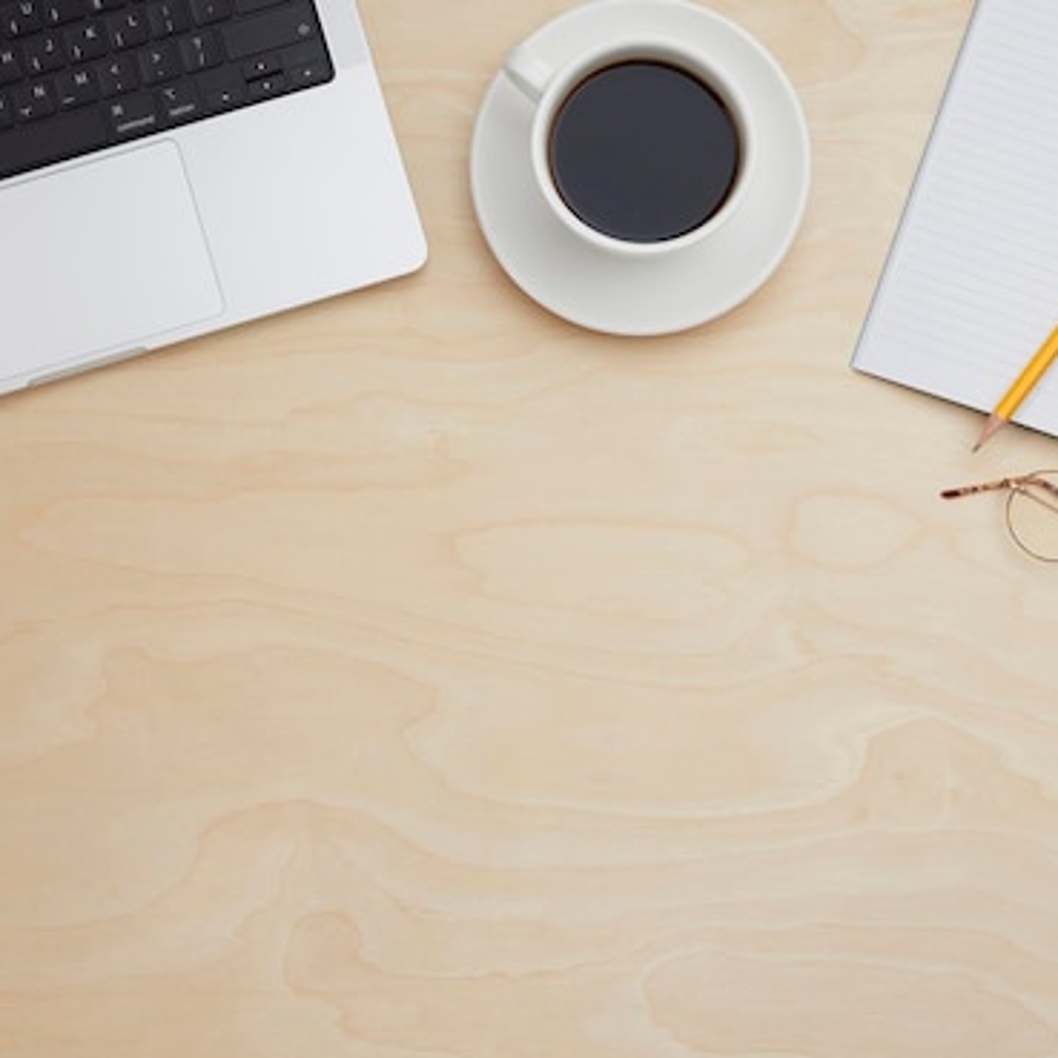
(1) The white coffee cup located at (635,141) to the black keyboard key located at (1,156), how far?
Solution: Around 27.3 centimeters, point to point.
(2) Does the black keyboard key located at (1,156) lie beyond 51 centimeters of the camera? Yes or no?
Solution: Yes
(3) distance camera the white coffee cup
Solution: I'd say 89.2 centimeters.
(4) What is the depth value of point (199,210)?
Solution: Its depth is about 91.0 centimeters.
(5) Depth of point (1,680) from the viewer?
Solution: 92.0 centimeters.
